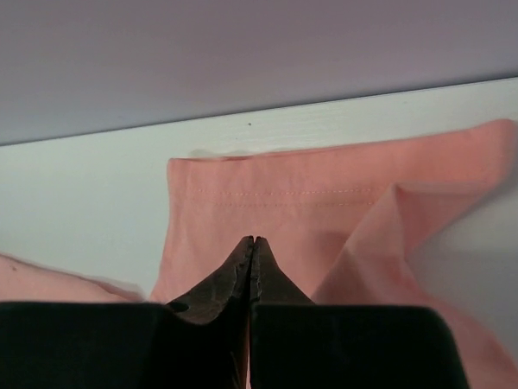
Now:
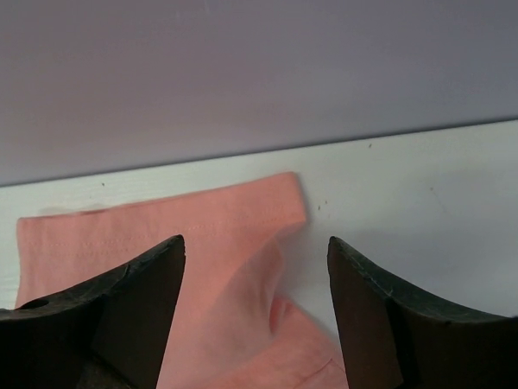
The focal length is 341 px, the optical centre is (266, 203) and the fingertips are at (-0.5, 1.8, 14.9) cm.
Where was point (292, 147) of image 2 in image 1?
[513, 76]
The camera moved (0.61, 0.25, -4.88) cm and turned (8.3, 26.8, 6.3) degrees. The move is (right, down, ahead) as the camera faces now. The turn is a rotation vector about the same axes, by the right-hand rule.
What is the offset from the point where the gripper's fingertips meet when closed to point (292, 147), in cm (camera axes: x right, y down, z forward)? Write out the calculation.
Match in image 1: (513, 76)
Lens distortion: too large to triangulate
Estimated depth ≈ 21.7 cm
Right of the camera = (x - centre x) · depth / focal length = (292 - 266) · 21.7 / 341 = 1.7 cm
Down from the camera = (y - centre y) · depth / focal length = (147 - 203) · 21.7 / 341 = -3.6 cm
Offset = (right, down, depth) - fingertips = (1.7, -3.6, 21.7) - (-0.5, 1.8, 14.9) = (2.2, -5.4, 6.8) cm
Between the fingers? no
